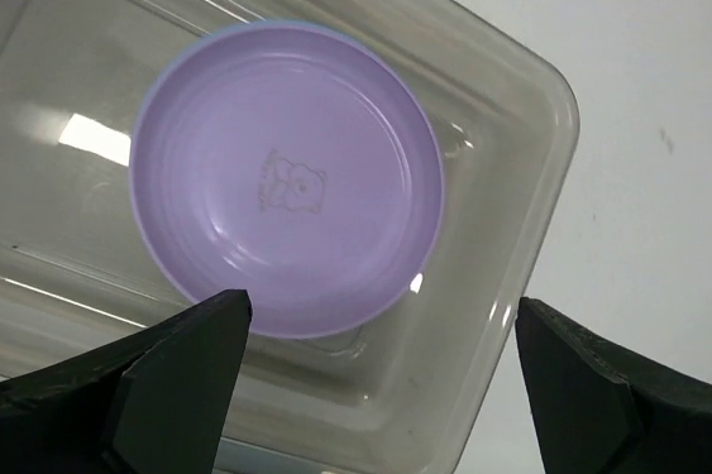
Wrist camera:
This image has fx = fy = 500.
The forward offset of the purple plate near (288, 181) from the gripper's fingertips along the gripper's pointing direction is 15.0 cm.
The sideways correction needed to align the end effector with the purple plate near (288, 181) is 6.5 cm to the left.
